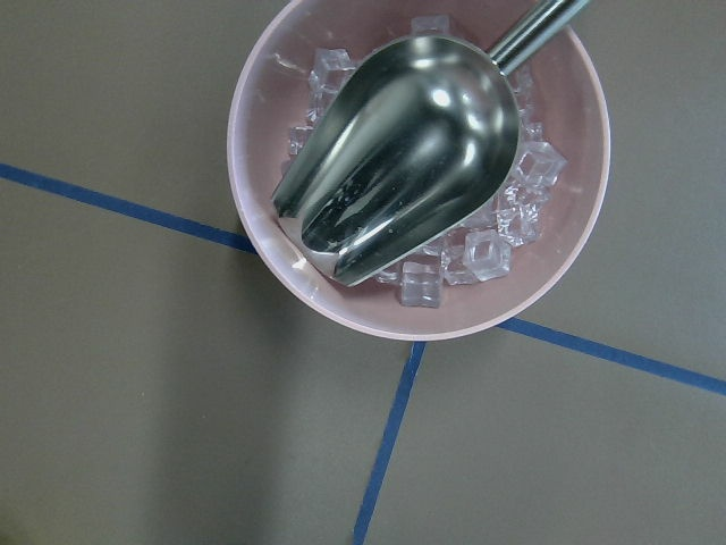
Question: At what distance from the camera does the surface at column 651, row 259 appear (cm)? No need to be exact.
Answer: around 38 cm

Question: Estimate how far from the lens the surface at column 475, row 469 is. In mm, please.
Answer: around 384 mm

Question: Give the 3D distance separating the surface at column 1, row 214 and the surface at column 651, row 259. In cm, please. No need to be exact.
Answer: around 46 cm

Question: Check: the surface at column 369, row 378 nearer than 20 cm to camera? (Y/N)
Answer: N

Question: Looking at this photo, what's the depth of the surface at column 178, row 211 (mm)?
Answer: around 370 mm

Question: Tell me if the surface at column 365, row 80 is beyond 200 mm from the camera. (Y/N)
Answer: Y

